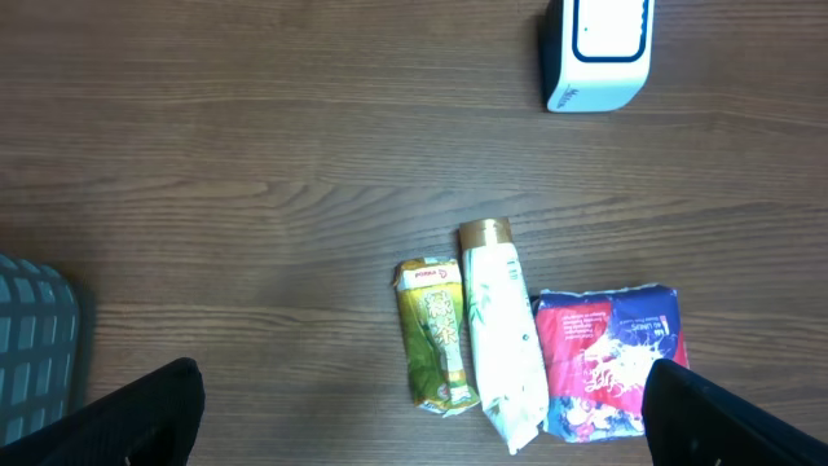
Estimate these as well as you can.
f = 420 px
Which is closest to the gripper fingers — the green packet near [427, 282] or the red-and-blue packet near [608, 330]?
green packet
